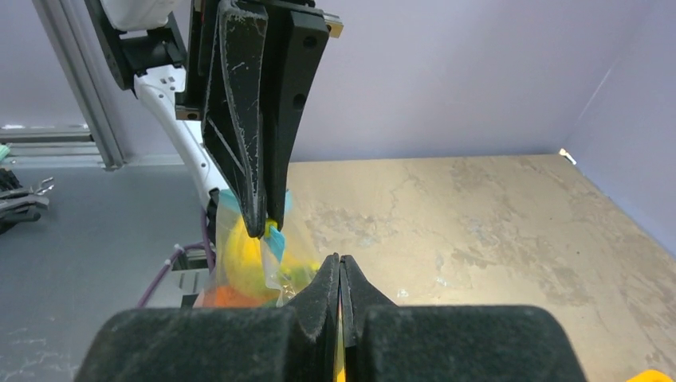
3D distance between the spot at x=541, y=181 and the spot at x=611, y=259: 9 inches
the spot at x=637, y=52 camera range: 27 inches
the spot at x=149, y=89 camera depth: 17 inches
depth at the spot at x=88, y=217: 22 inches
